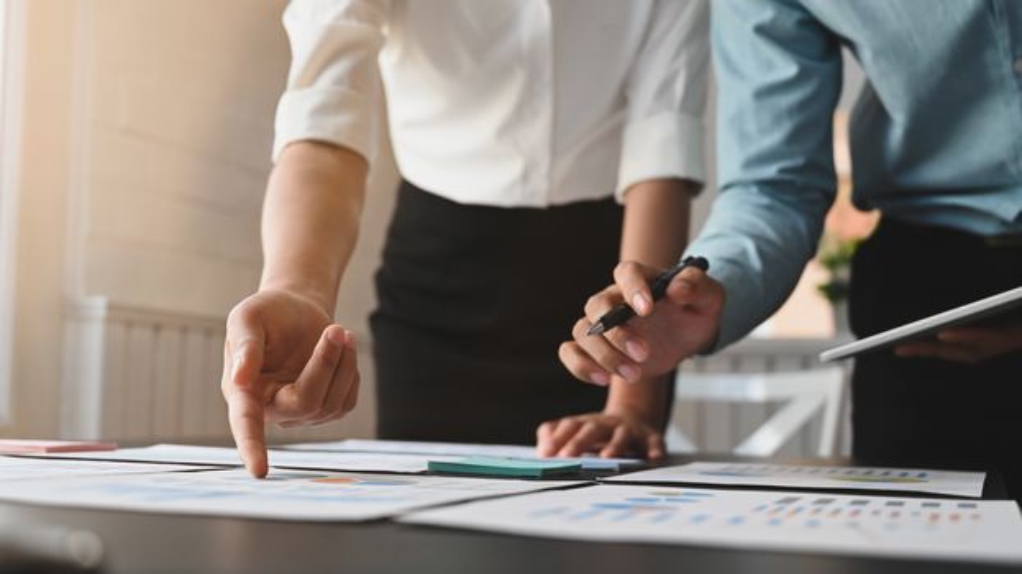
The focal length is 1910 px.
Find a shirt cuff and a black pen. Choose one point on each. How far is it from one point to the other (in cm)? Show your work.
Shirt cuff: at (328, 120), depth ~ 213.4 cm
Black pen: at (657, 294), depth ~ 177.7 cm
Difference in the image plane ~ 39.0 cm
Depth difference = 213.4 - 177.7 = 35.7 cm
Distance = sqrt(difference in the image plane**2 + depth difference**2) = sqrt(39.0**2 + 35.7**2) = 52.9 cm
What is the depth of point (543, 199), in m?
2.457
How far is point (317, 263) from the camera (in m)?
1.980
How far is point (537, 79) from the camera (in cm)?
243.2
